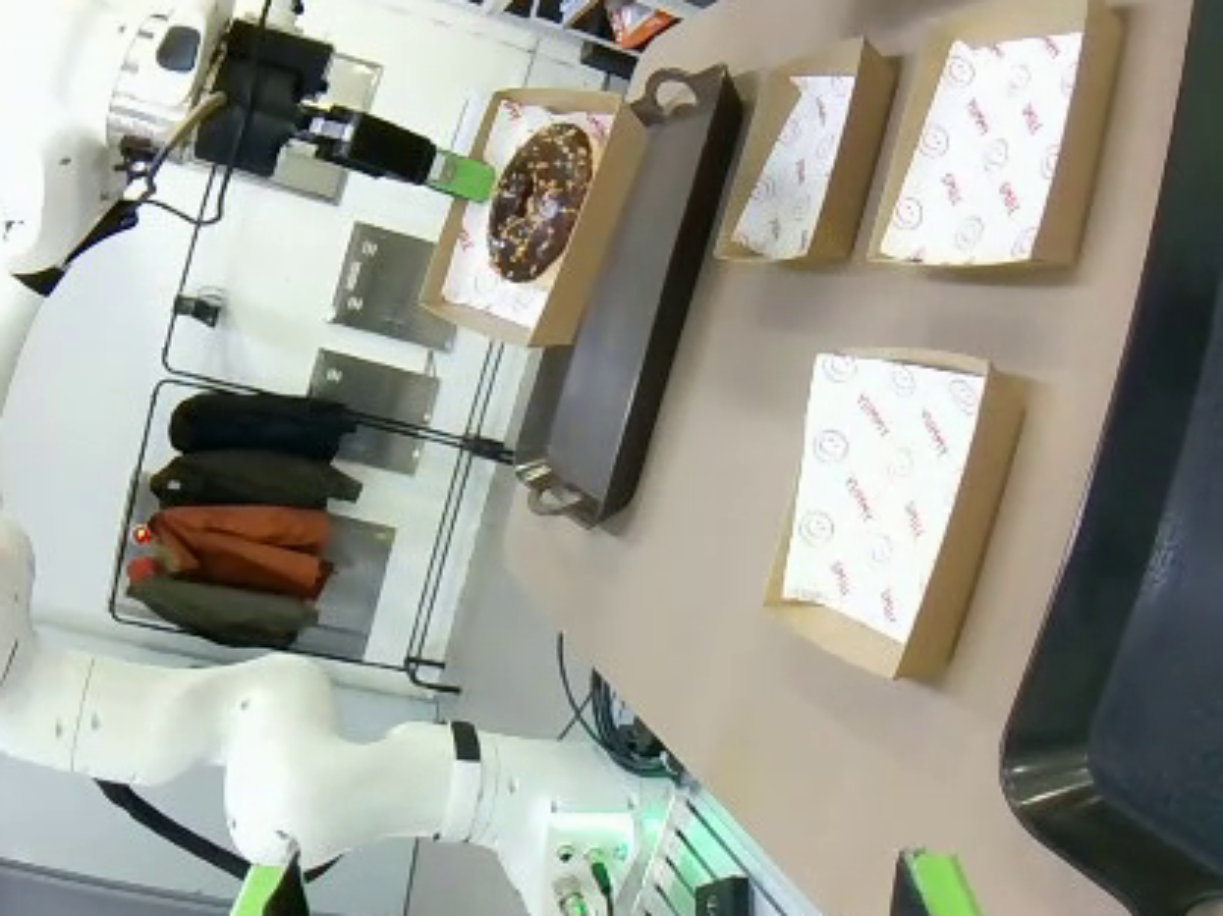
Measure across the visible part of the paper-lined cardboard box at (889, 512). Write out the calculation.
Actual size: about 15.2 cm
Endpoints: (850, 661), (933, 351)
Size in the image = sqrt((933 - 850)^2 + (661 - 351)^2) = 321 px
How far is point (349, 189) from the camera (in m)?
4.01
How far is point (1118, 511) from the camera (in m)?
0.35
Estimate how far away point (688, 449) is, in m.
0.76
